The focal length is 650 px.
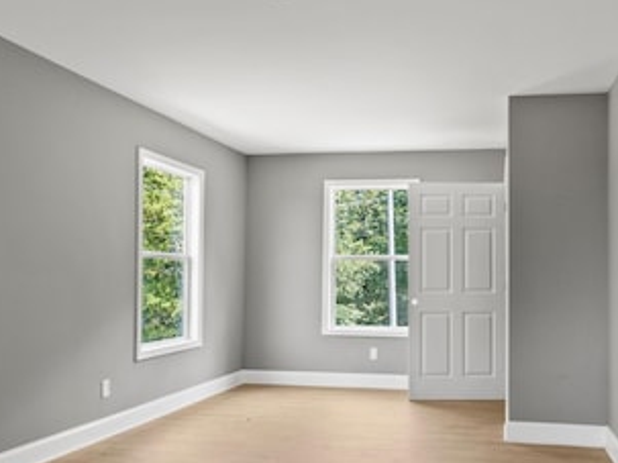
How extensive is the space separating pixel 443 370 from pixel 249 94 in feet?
9.91

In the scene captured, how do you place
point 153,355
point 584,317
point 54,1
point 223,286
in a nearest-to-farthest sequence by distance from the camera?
point 54,1 < point 584,317 < point 153,355 < point 223,286

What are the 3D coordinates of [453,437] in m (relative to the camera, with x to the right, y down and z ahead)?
(1.04, 1.48, 4.51)

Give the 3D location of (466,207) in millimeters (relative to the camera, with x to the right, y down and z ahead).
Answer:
(1495, -226, 6045)

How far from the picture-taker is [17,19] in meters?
3.66

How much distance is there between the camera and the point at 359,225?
688 centimetres

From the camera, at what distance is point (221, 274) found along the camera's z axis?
6.54m

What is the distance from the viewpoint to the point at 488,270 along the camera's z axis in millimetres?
5928

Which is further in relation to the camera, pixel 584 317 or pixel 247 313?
pixel 247 313

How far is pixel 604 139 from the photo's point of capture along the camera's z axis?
14.2 feet

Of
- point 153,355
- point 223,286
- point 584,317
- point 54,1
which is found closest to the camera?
point 54,1

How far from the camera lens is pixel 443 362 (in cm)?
593

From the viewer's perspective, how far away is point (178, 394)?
570 centimetres

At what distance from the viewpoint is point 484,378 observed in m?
5.85

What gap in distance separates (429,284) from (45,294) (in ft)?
10.6

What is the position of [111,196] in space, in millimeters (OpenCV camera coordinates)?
(-1384, -235, 4910)

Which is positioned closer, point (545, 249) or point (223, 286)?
point (545, 249)

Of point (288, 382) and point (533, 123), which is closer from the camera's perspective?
point (533, 123)

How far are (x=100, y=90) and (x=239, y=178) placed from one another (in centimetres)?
233

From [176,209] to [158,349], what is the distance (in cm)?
133

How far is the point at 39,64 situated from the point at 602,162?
12.1ft

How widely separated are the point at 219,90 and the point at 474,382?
3.40 m

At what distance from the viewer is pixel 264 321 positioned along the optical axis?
275 inches
